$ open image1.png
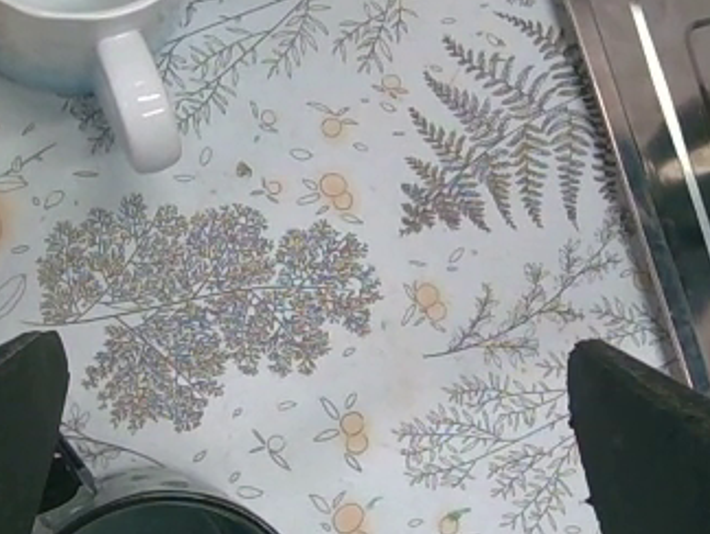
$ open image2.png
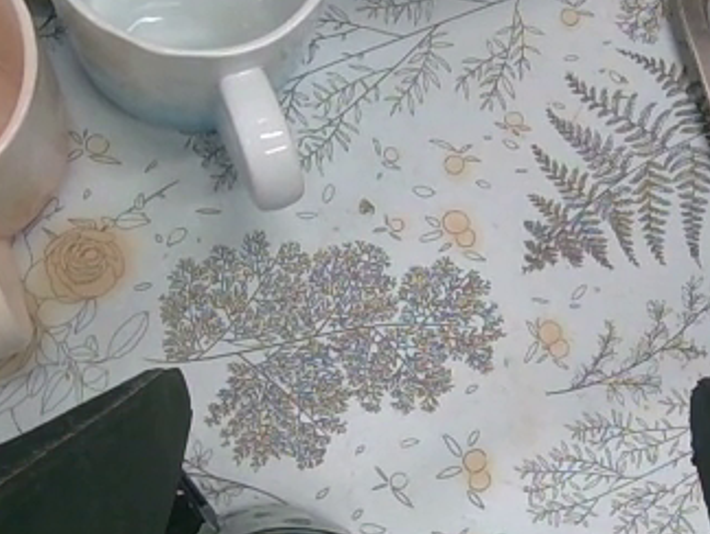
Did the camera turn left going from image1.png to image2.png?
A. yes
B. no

A

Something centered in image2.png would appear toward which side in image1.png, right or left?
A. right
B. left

B

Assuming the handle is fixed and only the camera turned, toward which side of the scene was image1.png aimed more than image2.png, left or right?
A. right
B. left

A

